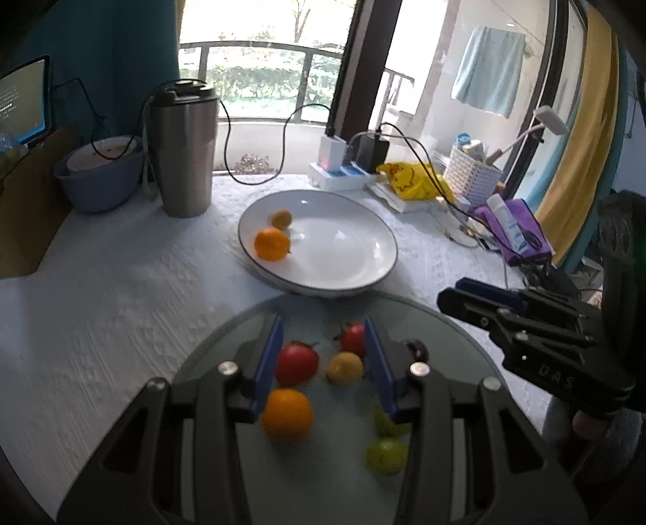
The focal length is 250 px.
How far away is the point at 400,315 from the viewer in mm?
232

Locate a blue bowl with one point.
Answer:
(97, 182)

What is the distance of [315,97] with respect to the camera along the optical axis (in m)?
1.64

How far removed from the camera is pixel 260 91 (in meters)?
1.47

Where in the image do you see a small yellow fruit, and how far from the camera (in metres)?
(281, 218), 0.283 metres

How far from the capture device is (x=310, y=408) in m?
0.13

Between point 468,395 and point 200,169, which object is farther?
point 200,169

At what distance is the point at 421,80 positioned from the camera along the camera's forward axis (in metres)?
1.58

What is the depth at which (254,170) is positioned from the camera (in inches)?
59.92

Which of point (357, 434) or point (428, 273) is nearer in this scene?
point (357, 434)

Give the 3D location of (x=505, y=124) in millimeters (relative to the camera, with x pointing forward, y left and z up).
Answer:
(1057, -1172, 862)

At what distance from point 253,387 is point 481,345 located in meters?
0.25

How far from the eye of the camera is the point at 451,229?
1.255 feet

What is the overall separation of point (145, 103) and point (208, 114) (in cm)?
8.0

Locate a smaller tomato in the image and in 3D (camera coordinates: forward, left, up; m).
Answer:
(353,337), at (0.177, -0.024, -0.058)

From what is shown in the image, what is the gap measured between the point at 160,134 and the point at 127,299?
0.570 ft

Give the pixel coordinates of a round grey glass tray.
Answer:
(444,364)

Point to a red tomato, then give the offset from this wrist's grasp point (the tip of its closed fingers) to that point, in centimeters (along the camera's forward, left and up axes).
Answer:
(297,364), offset (2.2, 1.5, -3.4)

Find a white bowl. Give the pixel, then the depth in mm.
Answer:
(343, 250), 284 mm

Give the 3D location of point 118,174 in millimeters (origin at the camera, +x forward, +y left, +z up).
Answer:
(223, 258, 110)

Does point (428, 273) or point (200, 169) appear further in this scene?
point (428, 273)

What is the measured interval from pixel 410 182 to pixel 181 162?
336 millimetres

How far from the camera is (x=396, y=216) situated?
1.239 ft
